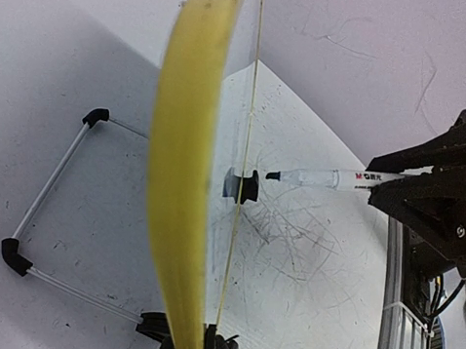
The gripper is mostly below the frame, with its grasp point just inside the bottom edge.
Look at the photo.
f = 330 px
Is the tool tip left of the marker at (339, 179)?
yes

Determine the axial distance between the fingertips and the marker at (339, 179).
Approx. 7.2 cm.

